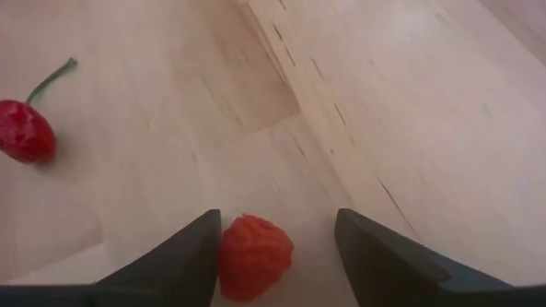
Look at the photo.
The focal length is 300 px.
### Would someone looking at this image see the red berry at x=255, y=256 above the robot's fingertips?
no

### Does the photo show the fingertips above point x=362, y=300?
yes

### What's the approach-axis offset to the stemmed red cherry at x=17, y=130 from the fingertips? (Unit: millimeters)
approx. 8 mm

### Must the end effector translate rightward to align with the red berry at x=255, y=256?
no

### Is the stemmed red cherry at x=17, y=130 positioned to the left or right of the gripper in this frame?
left

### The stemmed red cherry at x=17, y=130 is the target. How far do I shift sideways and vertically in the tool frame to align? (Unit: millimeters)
left by 96 mm and up by 31 mm

